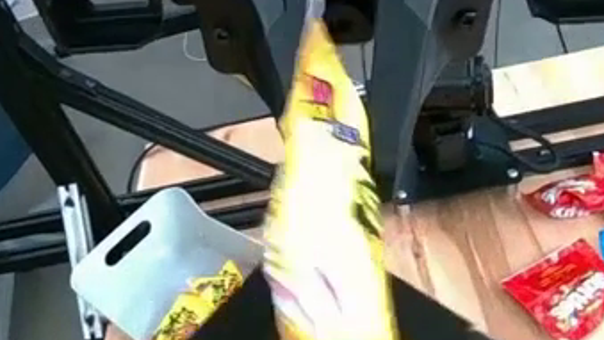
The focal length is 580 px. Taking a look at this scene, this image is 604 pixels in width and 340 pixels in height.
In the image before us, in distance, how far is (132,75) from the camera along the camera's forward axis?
106.21 inches

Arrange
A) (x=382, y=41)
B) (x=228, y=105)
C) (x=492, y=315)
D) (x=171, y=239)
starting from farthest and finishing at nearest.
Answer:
(x=228, y=105) > (x=171, y=239) > (x=492, y=315) > (x=382, y=41)

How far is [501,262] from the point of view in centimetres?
52.0

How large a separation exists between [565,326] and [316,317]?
445 millimetres

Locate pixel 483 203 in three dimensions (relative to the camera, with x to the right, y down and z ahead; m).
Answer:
(0.175, 0.033, 0.572)

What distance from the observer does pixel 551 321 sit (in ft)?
1.522

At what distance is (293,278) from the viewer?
3.06 inches

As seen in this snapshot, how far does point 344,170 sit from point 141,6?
123mm

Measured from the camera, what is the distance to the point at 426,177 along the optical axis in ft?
1.930

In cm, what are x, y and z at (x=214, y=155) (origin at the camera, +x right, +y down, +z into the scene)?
(-8.5, -1.4, 55.6)

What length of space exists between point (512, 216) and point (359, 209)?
505 millimetres

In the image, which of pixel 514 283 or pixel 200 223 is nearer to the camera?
pixel 514 283

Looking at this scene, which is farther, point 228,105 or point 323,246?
point 228,105

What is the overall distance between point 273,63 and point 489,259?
17.60 inches

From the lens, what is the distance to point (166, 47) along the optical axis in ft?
9.348

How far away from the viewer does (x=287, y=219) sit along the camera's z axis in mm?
82

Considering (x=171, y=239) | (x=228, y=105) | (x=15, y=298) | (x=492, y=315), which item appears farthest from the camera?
(x=228, y=105)

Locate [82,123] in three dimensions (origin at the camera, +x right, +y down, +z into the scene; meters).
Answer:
(-0.287, -0.061, 0.742)

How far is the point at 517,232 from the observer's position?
1.773 ft

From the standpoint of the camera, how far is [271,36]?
128 mm

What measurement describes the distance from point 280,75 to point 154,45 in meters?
2.916

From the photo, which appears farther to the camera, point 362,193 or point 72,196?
point 72,196
